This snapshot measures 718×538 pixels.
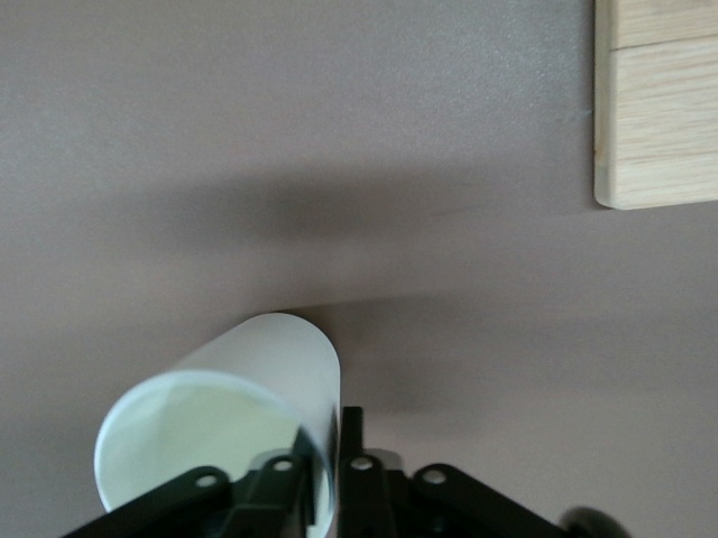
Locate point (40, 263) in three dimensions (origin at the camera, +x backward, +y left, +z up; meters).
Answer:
(-0.202, 0.151, 0.003)

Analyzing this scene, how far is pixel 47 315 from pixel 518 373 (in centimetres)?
22.6

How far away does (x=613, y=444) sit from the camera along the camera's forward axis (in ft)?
0.656

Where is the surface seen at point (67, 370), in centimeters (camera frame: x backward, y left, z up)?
(-21.8, 14.9, -5.1)

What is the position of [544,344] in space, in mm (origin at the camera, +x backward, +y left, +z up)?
(-189, -80, -32)

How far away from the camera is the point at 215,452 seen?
0.610 ft

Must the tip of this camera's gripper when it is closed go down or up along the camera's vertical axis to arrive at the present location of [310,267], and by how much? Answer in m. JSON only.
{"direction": "up", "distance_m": 0.061}

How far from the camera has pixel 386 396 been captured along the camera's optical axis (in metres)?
0.205

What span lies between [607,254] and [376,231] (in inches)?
3.72

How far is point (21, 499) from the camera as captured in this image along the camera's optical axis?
247mm

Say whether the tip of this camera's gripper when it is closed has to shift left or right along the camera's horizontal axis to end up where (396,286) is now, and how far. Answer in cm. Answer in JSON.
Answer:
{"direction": "right", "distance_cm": 2.6}

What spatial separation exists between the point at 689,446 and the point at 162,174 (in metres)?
0.264

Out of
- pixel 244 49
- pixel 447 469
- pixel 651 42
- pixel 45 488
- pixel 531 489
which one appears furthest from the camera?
pixel 45 488

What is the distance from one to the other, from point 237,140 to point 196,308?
0.079m

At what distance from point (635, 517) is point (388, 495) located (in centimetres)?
18.2

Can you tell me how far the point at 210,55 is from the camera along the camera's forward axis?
0.552 feet

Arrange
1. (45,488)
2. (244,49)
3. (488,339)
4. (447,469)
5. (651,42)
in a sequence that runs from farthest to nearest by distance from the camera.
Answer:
(45,488) → (488,339) → (244,49) → (651,42) → (447,469)

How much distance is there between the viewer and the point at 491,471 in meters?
0.211

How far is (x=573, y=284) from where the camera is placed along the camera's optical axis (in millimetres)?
180

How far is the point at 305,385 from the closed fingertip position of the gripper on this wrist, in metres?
0.022

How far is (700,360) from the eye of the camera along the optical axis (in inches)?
7.25

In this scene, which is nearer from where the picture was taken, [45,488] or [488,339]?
[488,339]

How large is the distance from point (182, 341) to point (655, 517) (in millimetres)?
244

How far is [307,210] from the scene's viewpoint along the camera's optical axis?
0.599 feet

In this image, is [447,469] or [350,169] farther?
[350,169]

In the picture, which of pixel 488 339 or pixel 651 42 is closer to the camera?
pixel 651 42

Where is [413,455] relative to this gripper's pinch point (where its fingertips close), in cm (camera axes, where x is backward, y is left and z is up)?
(-4.9, -3.6, -3.1)
